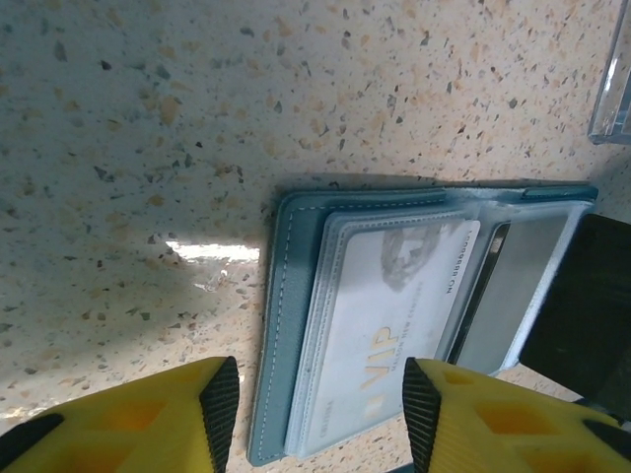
If the end effector travels 4 cm straight along where it's pointed, does it stop short of the grey card seen at (513, 287)? Write 1 for yes and 0 for no.
=> 1
If the end effector travels 5 cm straight along where it's pointed, does it stop short of the pale credit card marked VIP seen at (385, 305)? Write 1 for yes and 0 for no.
=> 0
Is the tool tip left of the pale credit card marked VIP seen at (385, 305)? Write 1 for yes and 0 for no.
=> 1
What left-right shift would put the TCP in line with the grey card seen at (513, 287) (centimetres)? Roughly is fine.
=> right: 8 cm
